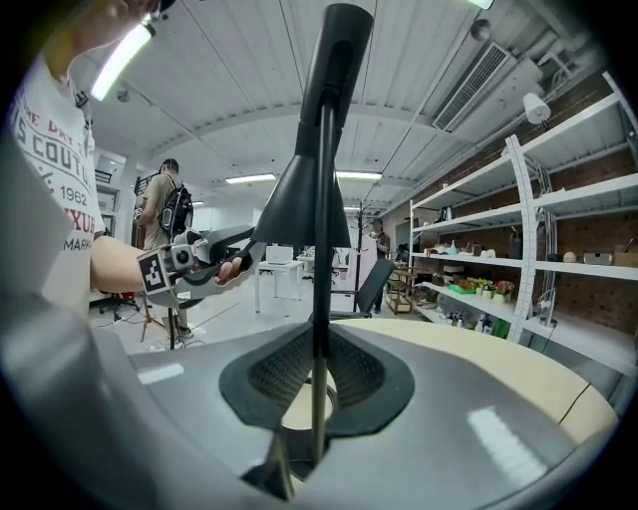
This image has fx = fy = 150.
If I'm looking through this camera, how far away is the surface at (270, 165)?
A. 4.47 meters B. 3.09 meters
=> B
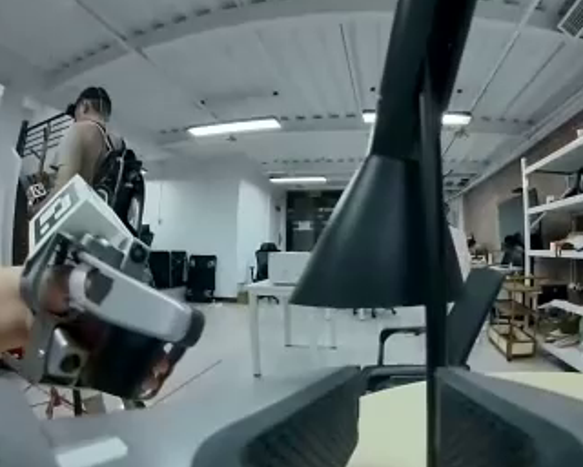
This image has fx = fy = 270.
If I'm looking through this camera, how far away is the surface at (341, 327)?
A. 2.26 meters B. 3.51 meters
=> B
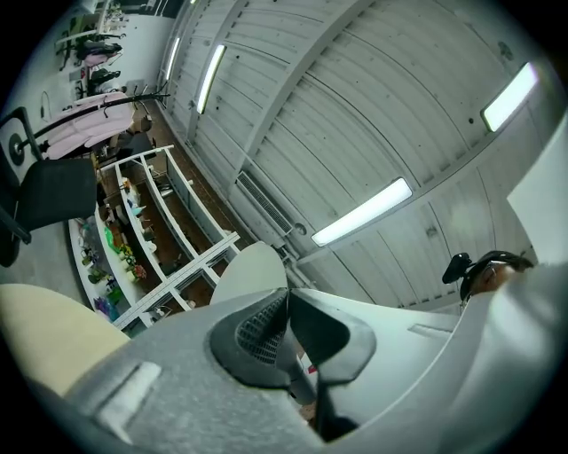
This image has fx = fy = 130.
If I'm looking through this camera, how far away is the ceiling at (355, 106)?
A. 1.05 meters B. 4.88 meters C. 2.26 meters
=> A
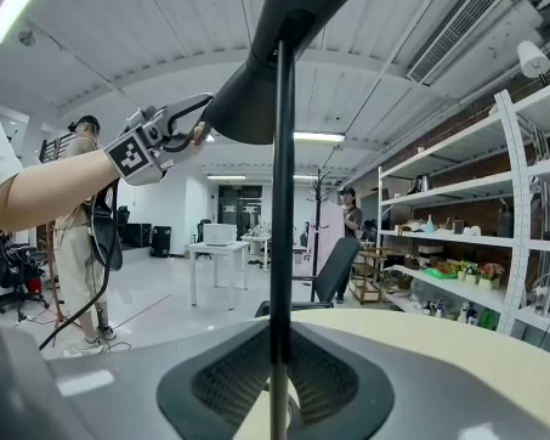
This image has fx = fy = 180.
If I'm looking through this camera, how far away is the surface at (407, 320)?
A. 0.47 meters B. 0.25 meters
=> A
